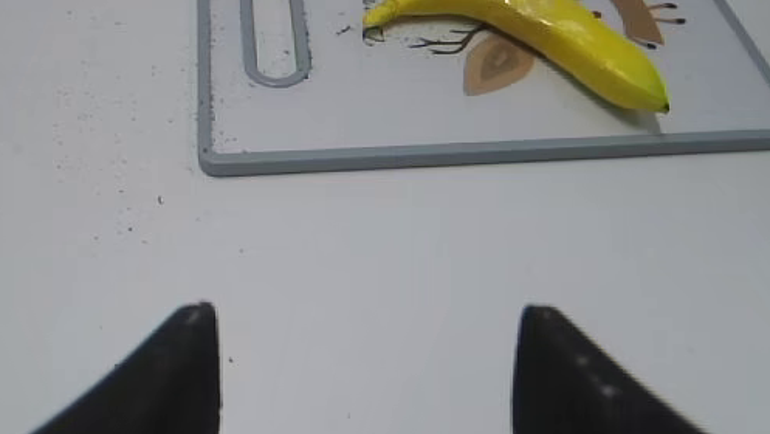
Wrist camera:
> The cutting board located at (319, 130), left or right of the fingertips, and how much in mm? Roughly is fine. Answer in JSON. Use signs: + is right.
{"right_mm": -24}
